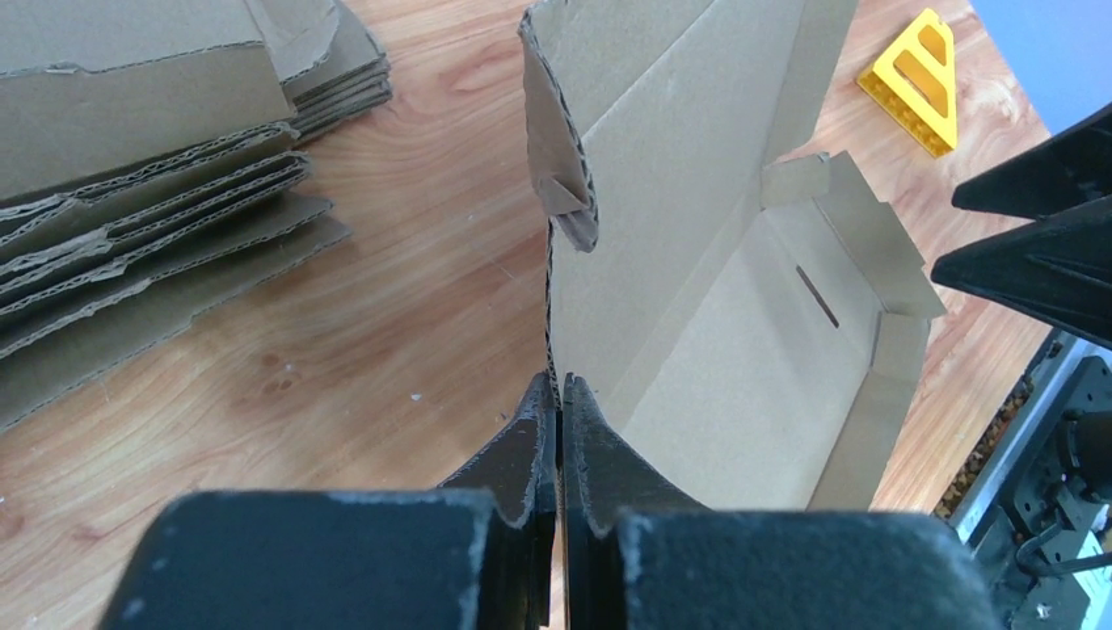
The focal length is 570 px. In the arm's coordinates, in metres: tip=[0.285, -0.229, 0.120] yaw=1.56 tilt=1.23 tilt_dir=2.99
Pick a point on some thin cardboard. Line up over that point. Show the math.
Thin cardboard: at (105, 337)
Going straight down, the gripper lands at: (465, 432)
Gap right in the image ≈ -0.117 m
Gap up in the image ≈ 0.014 m
Image right, in the arm's axes = (cos(yaw), sin(yaw)) = (cos(1.56), sin(1.56)) = (0.011, 1.000)
Image up, in the arm's axes = (-sin(yaw), cos(yaw)) = (-1.000, 0.011)
Move = gap right × image right + gap up × image up = -0.117 × (0.011, 1.000) + 0.014 × (-1.000, 0.011) = (-0.015, -0.117) m
Goal = tip + move = (0.285, -0.229) + (-0.015, -0.117) = (0.270, -0.346) m
Length of the move = √((-0.015)² + (-0.117)²) = 0.118 m
Lined up before moving (within 0.02 m)? 0.118 ≥ 0.02, so no
